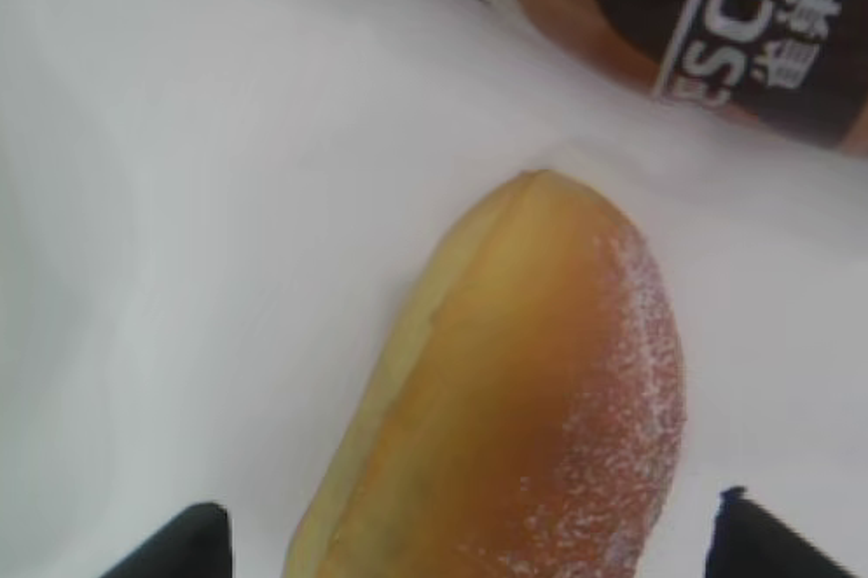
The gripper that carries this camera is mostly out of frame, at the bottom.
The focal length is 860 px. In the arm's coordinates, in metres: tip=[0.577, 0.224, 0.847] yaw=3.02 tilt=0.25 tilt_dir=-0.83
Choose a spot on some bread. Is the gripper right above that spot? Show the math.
Bread: pixel (495, 472)
Where the gripper would land: (490, 503)
Offset right in the image ≈ 0.000 m
Offset up in the image ≈ 0.005 m
Image right, in the arm's axes = (cos(yaw), sin(yaw)) = (cos(3.02), sin(3.02)) = (-0.993, 0.121)
Image up, in the arm's axes = (-sin(yaw), cos(yaw)) = (-0.121, -0.993)
Move = offset right × image right + offset up × image up = 0.000 × (-0.993, 0.121) + 0.005 × (-0.121, -0.993) = (-0.001, -0.005) m
Target = tip + move = (0.577, 0.224) + (-0.001, -0.005) = (0.576, 0.219) m
Length of the move = √((-0.001)² + (-0.005)²) = 0.005 m
Lined up (within 0.02 m)? 0.005 < 0.02, so yes
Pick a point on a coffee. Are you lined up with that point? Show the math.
Coffee: pixel (765, 35)
Where the gripper would land: (490, 503)
Offset right in the image ≈ 0.038 m
Offset up in the image ≈ 0.073 m
Image right, in the arm's axes = (cos(yaw), sin(yaw)) = (cos(3.02), sin(3.02)) = (-0.993, 0.121)
Image up, in the arm's axes = (-sin(yaw), cos(yaw)) = (-0.121, -0.993)
Move = offset right × image right + offset up × image up = 0.038 × (-0.993, 0.121) + 0.073 × (-0.121, -0.993) = (-0.047, -0.068) m
Target = tip + move = (0.577, 0.224) + (-0.047, -0.068) = (0.530, 0.156) m
Length of the move = √((-0.047)² + (-0.068)²) = 0.083 m
Lined up (within 0.02 m)? 0.083 ≥ 0.02, so no
